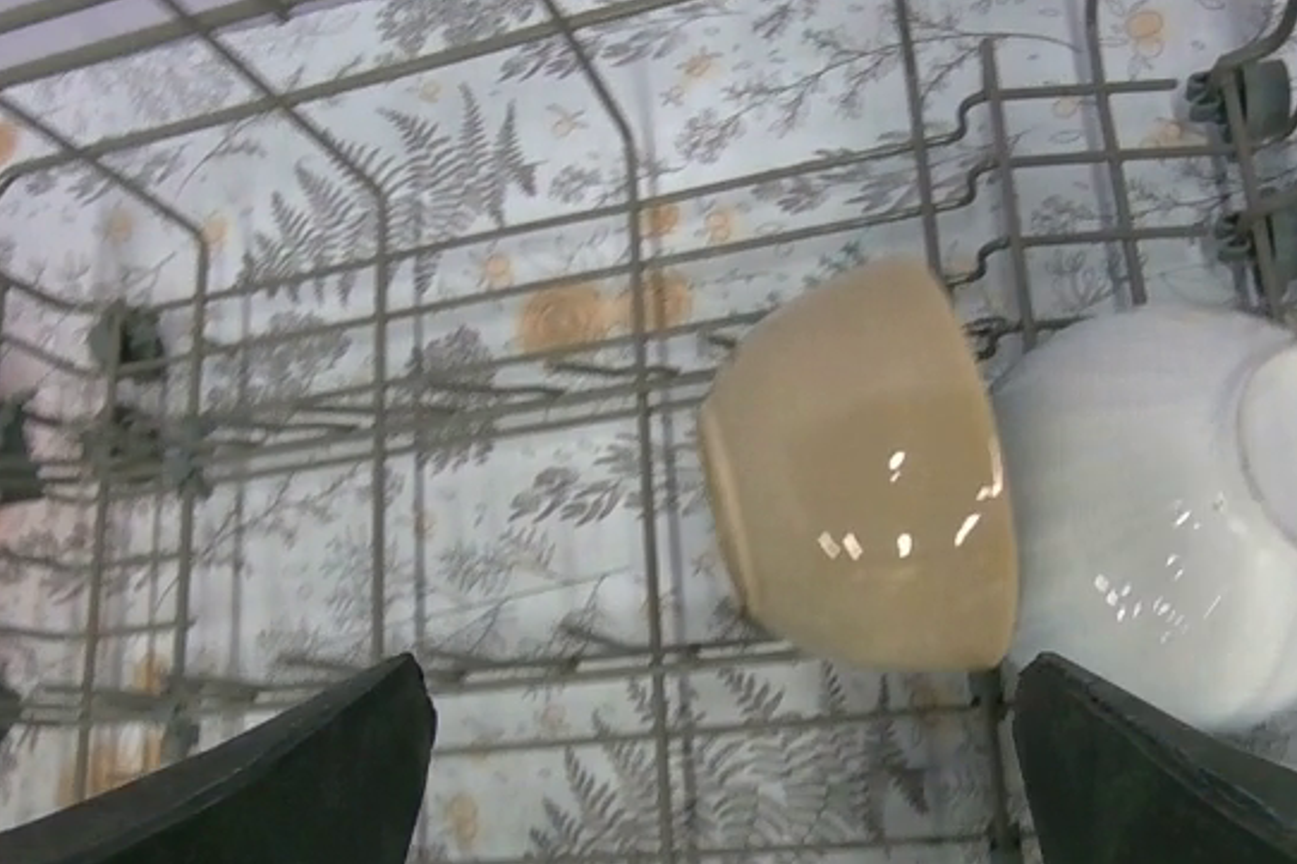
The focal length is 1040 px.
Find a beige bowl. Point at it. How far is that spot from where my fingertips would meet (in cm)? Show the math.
Where the fingertips would meet: at (719, 678), depth ≈ 14.9 cm
Beige bowl: at (853, 467), depth ≈ 23.9 cm
Forward = object depth - fingertip depth = 23.9 - 14.9 = 9.0 cm
Right of the fingertips ≈ 3.0 cm
Down from the fingertips ≈ -3.7 cm
Distance = sqrt(forward^2 + right^2 + down^2) = sqrt(9.0^2 + 3.0^2 + (-3.7)^2) = 10.2 cm
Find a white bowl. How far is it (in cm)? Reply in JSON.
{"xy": [1212, 465], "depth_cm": 22.8}
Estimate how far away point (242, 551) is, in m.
0.45
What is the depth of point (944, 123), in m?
0.40
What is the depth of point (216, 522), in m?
0.45
